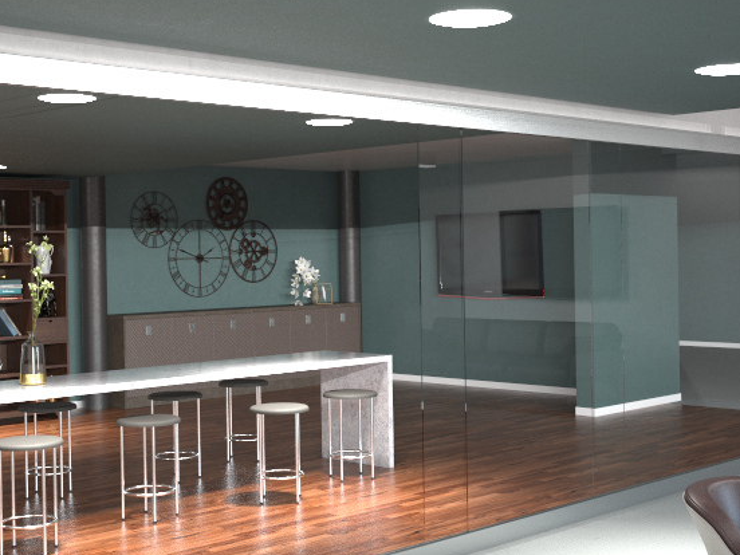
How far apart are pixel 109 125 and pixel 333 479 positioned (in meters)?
2.45

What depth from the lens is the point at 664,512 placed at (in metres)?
6.04

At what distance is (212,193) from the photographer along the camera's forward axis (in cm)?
1163

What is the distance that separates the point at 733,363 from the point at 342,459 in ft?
7.74

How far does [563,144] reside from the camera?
5.80 m

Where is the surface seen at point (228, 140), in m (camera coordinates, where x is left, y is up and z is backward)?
(0.86, 0.83, -7.17)

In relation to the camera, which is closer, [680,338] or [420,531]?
[420,531]

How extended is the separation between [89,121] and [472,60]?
247cm

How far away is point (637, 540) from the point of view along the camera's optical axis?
215 inches

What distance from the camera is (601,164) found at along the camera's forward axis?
604cm

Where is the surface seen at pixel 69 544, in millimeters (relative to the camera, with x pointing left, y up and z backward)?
(1400, -1243, -5515)

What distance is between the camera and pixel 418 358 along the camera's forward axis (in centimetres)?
1231

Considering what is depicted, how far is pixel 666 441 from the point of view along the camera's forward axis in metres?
6.49

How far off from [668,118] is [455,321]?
1.93m

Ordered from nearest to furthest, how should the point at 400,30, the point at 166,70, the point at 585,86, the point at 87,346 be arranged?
the point at 400,30 < the point at 166,70 < the point at 585,86 < the point at 87,346

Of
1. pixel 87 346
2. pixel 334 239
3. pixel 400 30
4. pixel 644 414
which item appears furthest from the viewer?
pixel 334 239

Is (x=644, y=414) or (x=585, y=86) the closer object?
(x=585, y=86)

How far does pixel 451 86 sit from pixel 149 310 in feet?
21.6

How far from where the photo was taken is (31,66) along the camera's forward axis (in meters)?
3.72

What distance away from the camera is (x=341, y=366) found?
766 centimetres

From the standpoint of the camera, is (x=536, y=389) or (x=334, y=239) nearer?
(x=536, y=389)

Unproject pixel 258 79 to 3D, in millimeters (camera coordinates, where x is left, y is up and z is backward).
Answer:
(407, 719, -4304)

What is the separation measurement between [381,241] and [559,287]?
692 centimetres
